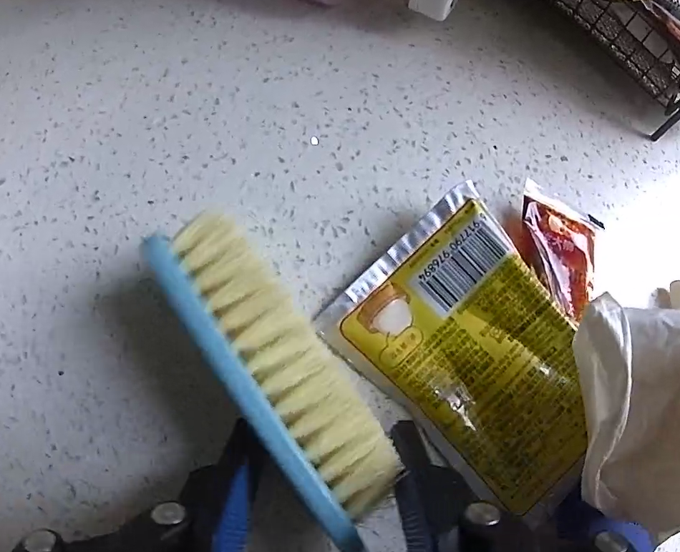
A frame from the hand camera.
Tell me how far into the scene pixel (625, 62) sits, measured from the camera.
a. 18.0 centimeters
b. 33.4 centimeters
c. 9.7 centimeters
a
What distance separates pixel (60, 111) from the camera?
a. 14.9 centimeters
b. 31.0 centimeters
a
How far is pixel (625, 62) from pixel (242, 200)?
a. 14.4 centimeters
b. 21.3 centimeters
b
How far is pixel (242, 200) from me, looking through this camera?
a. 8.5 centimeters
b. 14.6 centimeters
b
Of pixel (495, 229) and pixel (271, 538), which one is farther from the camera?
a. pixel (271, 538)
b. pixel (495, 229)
b
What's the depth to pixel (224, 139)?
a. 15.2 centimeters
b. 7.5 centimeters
a
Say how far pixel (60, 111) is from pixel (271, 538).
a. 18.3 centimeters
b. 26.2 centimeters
a
